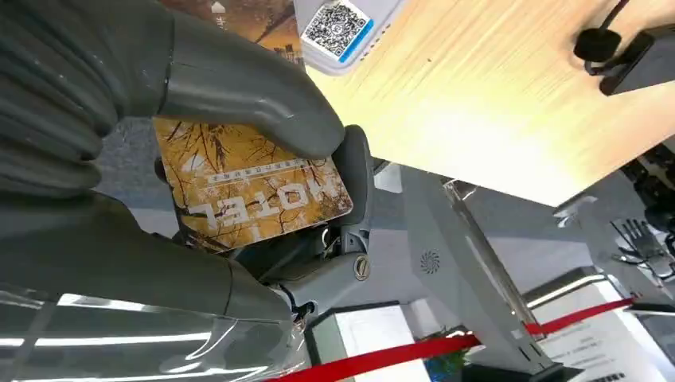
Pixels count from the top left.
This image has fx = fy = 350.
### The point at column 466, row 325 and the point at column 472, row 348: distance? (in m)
Approximately 0.08 m

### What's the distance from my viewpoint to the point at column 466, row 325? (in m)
Approximately 1.22 m

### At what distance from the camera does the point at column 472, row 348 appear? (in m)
Approximately 1.22 m

